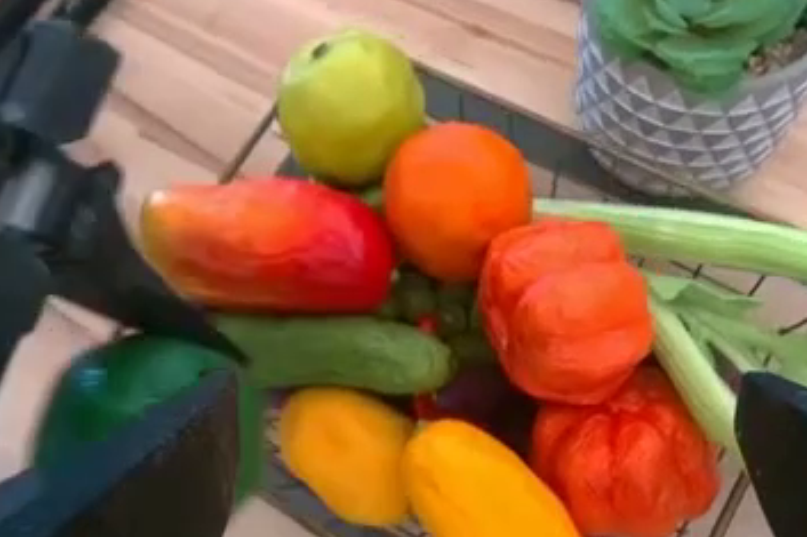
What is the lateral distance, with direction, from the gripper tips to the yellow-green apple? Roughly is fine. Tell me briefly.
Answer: Looks like 48 millimetres to the left.
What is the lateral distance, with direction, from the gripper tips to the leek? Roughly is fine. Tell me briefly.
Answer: Looks like 134 millimetres to the right.
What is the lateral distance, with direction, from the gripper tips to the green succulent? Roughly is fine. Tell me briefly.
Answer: Looks like 120 millimetres to the right.
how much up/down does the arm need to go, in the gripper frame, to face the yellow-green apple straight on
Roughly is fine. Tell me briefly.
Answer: The yellow-green apple is 11 millimetres up.
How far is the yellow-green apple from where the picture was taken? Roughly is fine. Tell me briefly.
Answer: Around 341 millimetres.
